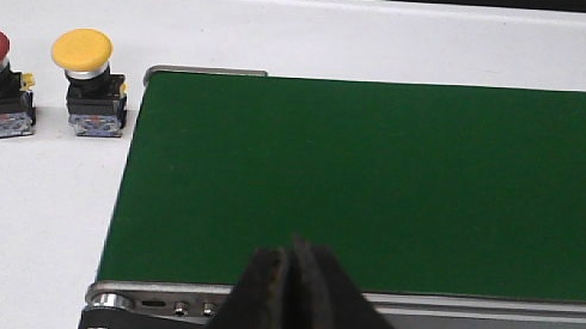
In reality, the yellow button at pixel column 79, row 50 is 0.037 meters wide.
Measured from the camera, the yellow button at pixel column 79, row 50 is 0.382 meters away.
